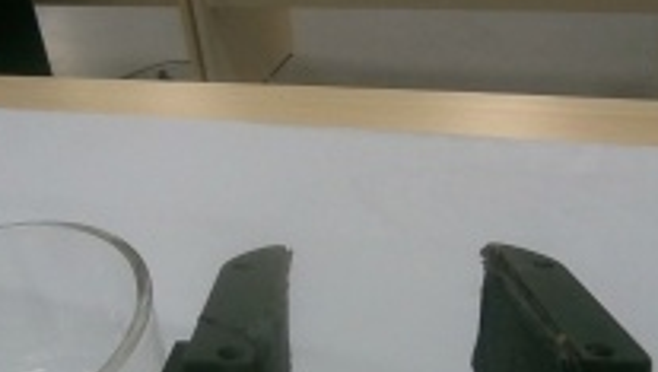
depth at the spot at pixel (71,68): 243 cm
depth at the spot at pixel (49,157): 38 cm
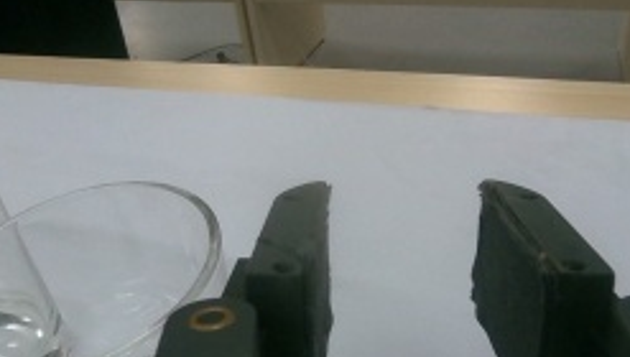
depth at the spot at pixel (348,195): 30 cm
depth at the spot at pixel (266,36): 190 cm
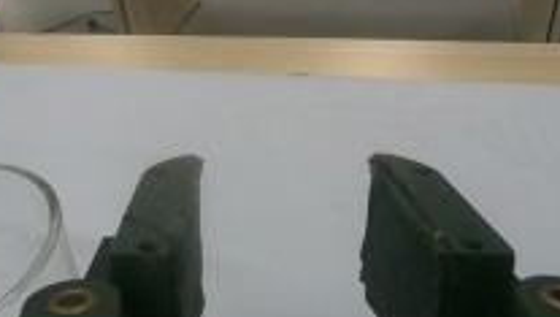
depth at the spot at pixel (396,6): 218 cm
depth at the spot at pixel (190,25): 216 cm
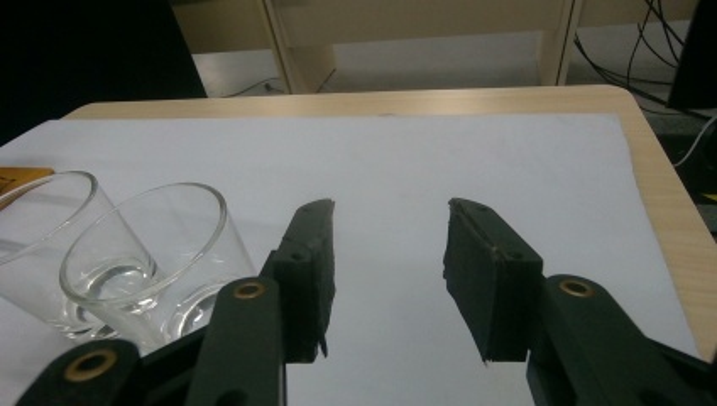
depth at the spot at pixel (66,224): 18 cm
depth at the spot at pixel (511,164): 29 cm
